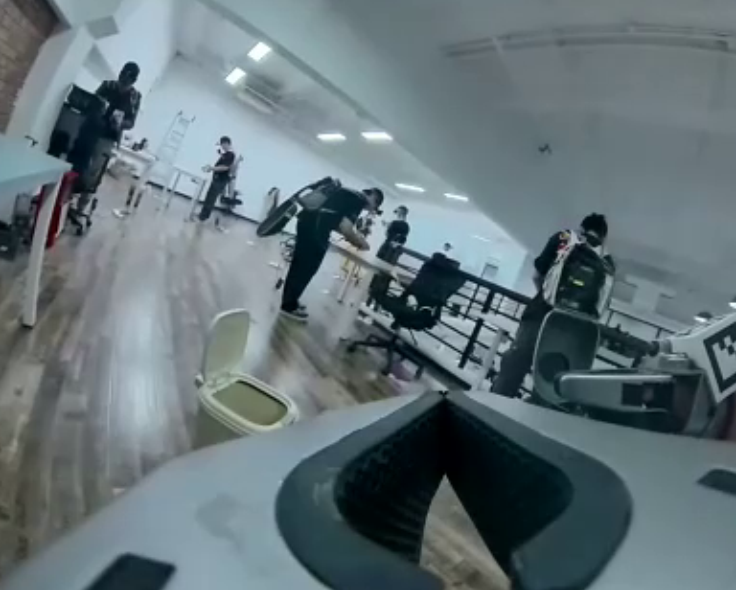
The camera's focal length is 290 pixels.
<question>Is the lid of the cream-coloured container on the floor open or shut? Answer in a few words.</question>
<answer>It is open</answer>
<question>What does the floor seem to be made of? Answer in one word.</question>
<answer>Wood</answer>
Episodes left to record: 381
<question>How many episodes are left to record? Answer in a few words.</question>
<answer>381 episodes</answer>
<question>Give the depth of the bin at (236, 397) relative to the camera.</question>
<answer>3.0 ft.</answer>
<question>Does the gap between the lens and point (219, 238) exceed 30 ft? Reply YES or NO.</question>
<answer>NO.</answer>
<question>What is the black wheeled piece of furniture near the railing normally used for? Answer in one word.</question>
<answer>Sitting</answer>
